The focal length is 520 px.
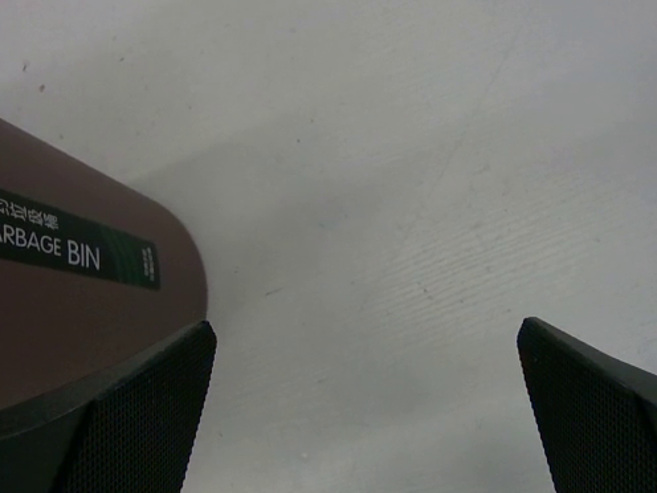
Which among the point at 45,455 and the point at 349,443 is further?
the point at 349,443

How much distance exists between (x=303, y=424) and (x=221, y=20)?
0.283 meters

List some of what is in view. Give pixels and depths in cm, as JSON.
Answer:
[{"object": "bin wall", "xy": [29, 318], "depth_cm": 20.1}]

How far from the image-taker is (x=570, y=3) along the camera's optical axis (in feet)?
1.007

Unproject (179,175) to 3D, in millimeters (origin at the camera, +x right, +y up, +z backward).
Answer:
(-101, 48, -368)

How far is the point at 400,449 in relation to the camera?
29.2 centimetres

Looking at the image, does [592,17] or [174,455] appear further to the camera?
[592,17]

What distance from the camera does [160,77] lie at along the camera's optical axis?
387mm

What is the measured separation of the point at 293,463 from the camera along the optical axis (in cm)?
30.9

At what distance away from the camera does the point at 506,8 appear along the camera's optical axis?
31.8cm

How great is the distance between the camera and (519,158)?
0.300 metres

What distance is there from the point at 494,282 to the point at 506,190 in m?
0.055

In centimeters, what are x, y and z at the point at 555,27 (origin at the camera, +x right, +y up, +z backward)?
(13.8, 13.3, -30.7)

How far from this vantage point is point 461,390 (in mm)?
287

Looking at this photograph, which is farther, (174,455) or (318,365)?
(318,365)

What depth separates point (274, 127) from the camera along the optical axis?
0.352 metres

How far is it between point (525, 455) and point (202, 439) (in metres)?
0.194

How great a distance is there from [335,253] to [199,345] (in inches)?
7.46
